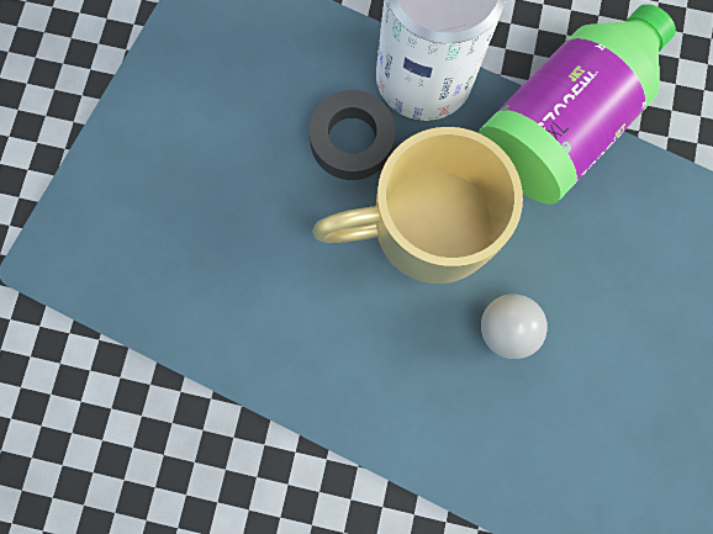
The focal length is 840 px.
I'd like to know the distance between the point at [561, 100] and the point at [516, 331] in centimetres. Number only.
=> 14.0
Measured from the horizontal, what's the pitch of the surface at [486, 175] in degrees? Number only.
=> 88
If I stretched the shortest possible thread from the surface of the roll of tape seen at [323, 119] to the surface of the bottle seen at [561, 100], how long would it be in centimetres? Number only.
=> 5.3
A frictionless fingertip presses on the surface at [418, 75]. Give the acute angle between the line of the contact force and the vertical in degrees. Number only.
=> 90
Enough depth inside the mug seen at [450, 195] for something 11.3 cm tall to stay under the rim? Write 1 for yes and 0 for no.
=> 0
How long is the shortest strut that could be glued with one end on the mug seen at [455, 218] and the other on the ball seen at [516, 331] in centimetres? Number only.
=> 2.1
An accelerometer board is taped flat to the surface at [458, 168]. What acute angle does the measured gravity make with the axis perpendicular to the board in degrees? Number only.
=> 86
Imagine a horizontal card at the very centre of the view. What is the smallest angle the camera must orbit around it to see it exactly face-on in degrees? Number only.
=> 12
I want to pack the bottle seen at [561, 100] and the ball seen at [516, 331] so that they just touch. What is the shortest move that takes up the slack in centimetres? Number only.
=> 6.2
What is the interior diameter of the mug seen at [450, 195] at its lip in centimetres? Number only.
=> 7.4
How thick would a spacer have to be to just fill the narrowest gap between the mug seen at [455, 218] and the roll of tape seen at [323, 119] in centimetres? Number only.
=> 1.1
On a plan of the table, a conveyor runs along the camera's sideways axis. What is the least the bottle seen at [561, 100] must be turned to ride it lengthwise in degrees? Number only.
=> 46
